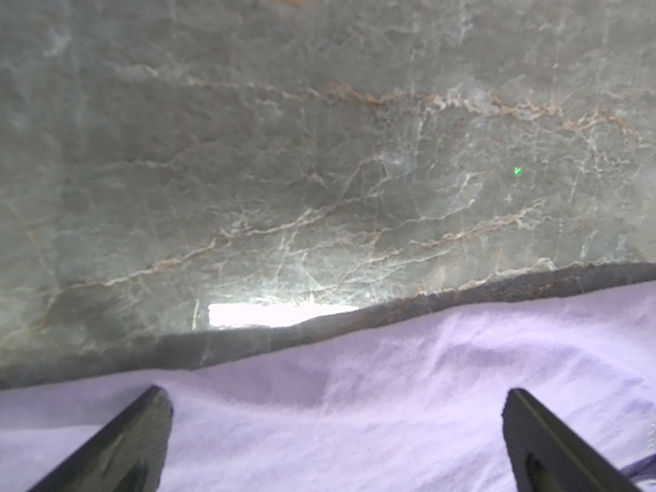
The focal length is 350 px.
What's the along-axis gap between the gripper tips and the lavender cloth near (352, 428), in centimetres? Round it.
The lavender cloth near (352, 428): 2cm.

